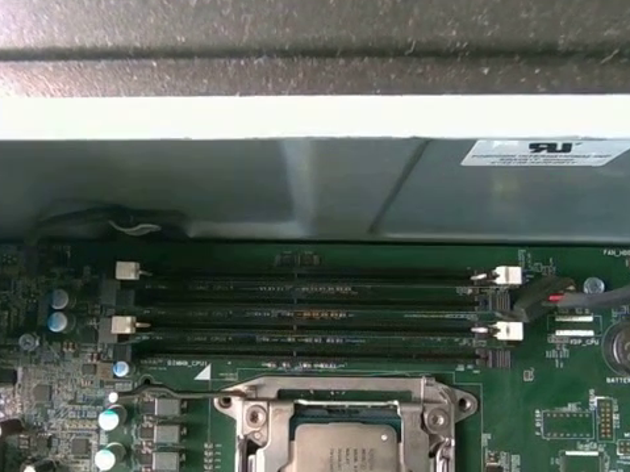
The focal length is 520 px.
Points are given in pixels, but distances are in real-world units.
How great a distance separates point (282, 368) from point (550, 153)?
0.435ft

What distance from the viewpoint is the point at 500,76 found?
6.5cm

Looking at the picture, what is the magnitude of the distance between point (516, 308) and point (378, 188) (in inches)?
3.30

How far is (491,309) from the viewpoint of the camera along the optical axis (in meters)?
0.19

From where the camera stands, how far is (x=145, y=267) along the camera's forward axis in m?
0.21

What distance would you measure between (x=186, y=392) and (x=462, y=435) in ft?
0.36

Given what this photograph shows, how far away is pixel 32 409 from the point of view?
0.20 metres

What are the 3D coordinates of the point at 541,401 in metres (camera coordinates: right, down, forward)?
(0.089, 0.065, 0.202)

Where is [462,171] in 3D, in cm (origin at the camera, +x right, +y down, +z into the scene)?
(3.3, -1.4, 12.1)

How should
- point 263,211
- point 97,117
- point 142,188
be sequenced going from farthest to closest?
point 263,211
point 142,188
point 97,117

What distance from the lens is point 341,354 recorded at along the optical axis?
20.3 centimetres

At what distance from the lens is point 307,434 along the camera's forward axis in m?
0.19

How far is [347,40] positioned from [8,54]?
0.04m

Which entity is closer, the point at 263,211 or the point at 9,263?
the point at 263,211

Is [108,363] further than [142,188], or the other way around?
[108,363]

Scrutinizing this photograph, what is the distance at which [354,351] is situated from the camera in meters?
0.20

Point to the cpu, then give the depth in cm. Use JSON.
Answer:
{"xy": [330, 471], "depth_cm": 18.9}

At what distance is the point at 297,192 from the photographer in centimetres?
15.2
